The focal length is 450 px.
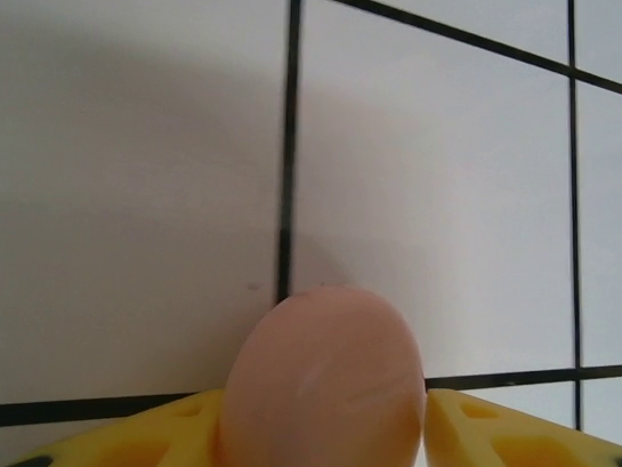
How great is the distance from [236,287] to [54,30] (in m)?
0.063

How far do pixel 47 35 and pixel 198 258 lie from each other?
5.3cm

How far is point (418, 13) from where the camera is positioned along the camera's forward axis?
0.417 ft

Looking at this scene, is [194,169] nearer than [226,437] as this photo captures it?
No

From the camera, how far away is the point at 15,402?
83 mm

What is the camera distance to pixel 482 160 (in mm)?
131

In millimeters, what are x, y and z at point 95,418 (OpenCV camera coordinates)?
(-42, 36, 87)

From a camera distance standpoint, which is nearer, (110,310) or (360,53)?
(110,310)

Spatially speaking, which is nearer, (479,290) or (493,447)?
(493,447)

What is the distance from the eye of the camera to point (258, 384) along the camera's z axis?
0.074 m

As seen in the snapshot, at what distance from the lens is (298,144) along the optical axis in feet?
0.359

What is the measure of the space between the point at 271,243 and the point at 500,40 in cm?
9.8

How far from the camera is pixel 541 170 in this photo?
140 mm

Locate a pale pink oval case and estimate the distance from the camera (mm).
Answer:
(323, 403), 72 mm

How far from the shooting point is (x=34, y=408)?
0.084 metres

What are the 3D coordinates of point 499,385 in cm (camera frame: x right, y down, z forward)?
(5.4, 4.4, 12.6)

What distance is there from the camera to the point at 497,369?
0.127 m

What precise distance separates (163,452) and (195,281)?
3.6cm
